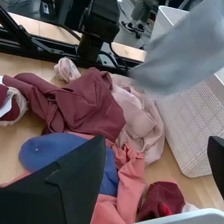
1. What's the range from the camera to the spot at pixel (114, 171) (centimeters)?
Roughly 32.7 cm.
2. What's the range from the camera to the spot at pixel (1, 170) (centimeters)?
Roughly 30.9 cm.
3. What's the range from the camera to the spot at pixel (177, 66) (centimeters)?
Roughly 24.3 cm.
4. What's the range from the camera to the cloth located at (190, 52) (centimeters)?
Roughly 23.6 cm.
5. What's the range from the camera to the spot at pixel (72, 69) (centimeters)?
Roughly 46.4 cm.
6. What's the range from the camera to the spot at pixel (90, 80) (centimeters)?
Roughly 39.7 cm.
